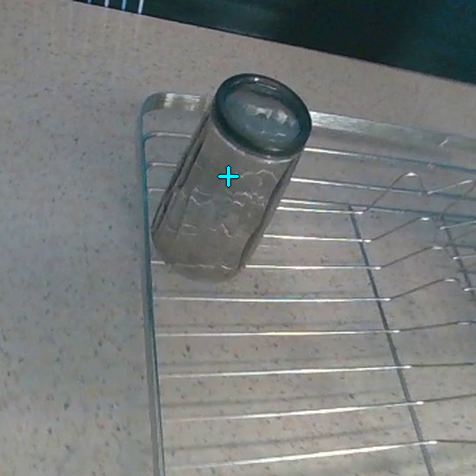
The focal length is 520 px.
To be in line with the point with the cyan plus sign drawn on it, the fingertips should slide 14 millimetres left.
